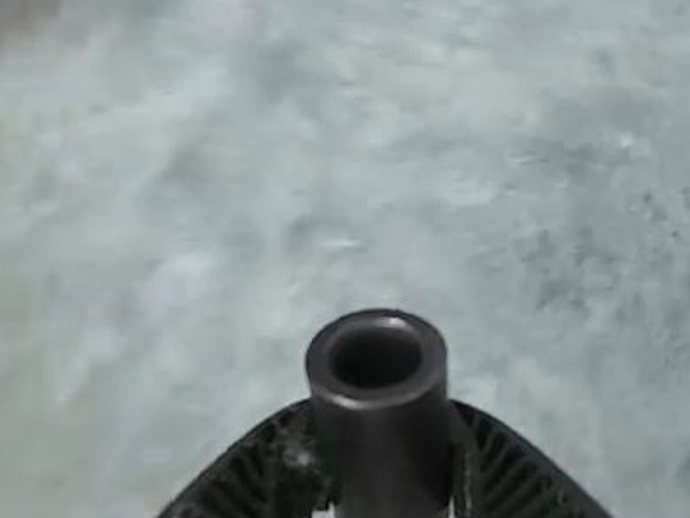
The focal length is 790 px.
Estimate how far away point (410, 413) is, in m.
0.105
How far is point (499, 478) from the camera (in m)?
0.111
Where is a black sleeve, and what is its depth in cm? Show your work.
Position in the image: (380, 422)
Edge pixels: (317, 439), (451, 427)
Size in pixels = √((451 − 317)² + (439 − 427)²) = 135 px
Actual size ≈ 1.9 cm
Depth = focal length × actual size ÷ size in pixels = 790 × 1.9 ÷ 135 = 11.1 cm
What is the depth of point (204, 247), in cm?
17.7
